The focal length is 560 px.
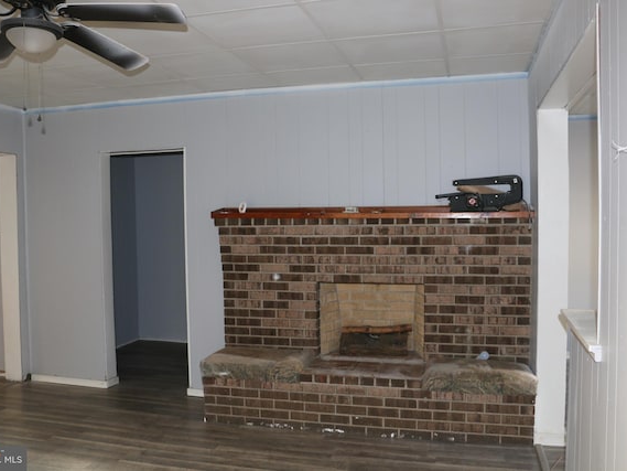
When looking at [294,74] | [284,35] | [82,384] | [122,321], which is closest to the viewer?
[284,35]

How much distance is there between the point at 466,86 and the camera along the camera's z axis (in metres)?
3.89

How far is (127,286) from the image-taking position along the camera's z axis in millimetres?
6278

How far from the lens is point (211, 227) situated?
4.40 meters

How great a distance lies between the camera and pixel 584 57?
2.26 meters

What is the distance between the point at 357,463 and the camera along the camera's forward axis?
3253 millimetres

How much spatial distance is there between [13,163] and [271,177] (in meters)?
2.34

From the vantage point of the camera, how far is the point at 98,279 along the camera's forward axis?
4.72m

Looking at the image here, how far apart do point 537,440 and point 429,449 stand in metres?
0.68

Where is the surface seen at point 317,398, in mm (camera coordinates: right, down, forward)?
(29, 1099, 3767)

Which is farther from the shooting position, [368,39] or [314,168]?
[314,168]

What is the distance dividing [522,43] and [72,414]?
154 inches

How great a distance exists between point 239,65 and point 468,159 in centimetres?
169

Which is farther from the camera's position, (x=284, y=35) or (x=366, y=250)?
(x=366, y=250)

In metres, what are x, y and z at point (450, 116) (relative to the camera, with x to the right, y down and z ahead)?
(0.95, -0.83, 3.92)

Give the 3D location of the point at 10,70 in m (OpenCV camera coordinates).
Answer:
(-1.95, -1.07, 3.57)

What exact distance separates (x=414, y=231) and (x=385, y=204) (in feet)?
1.11

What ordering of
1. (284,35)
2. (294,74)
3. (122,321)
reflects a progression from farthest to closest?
(122,321) > (294,74) > (284,35)

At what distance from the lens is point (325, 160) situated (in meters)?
4.15

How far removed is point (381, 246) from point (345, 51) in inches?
53.3

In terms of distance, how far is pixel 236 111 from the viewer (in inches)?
170

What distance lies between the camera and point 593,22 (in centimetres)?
186

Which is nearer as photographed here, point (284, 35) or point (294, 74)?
point (284, 35)
